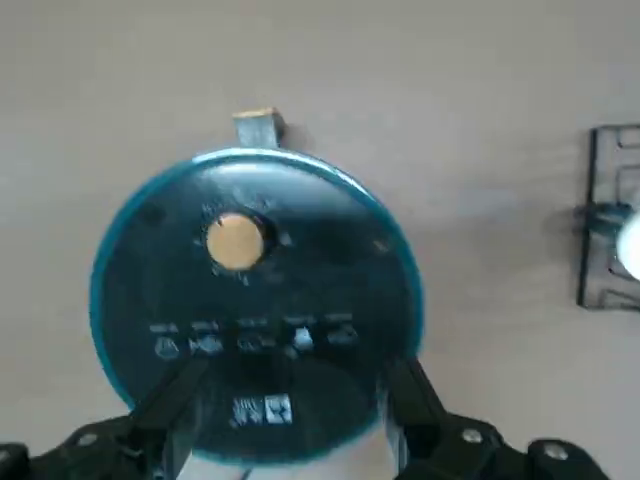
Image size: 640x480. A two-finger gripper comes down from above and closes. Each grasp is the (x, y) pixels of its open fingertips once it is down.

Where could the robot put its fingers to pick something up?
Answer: [[219, 195], [270, 276]]

